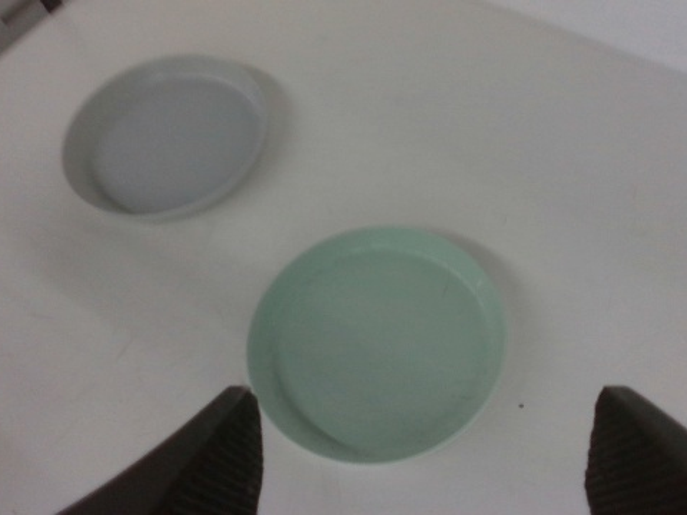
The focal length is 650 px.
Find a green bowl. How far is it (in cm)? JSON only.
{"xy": [379, 344], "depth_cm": 46.8}
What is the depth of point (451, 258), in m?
0.49
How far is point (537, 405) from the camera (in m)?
0.44
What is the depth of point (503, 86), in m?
0.59
